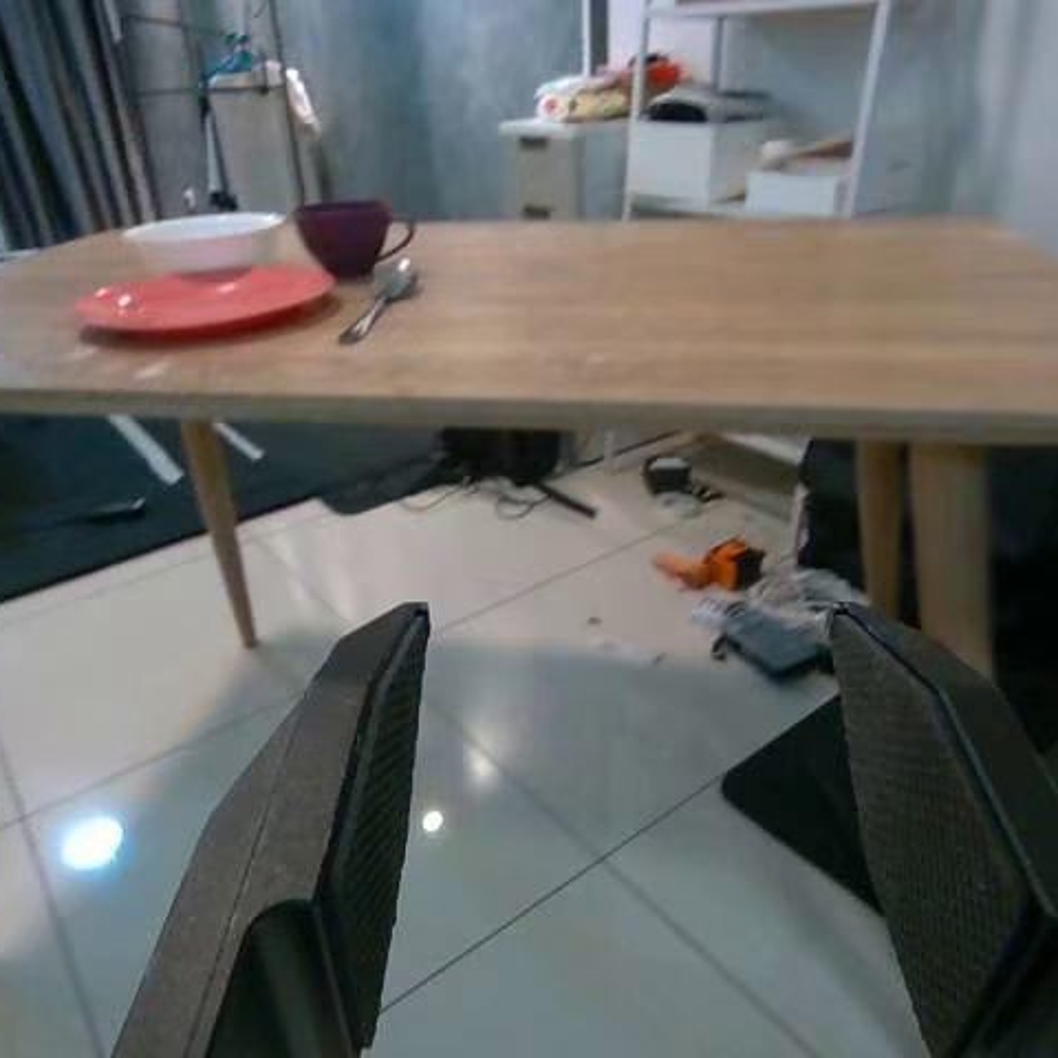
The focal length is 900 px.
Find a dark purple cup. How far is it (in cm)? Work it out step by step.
Location: (344, 232)
Edge pixels: (355, 201), (355, 276)
Apparent size = 276 - 201 = 75 px
Real size ≈ 6.8 cm
Depth = focal length × real size / apparent size = 900 × 6.8 / 75 = 81.6 cm
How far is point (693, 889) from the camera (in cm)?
100.1
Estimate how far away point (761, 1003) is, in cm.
87.1
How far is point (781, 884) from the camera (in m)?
1.00
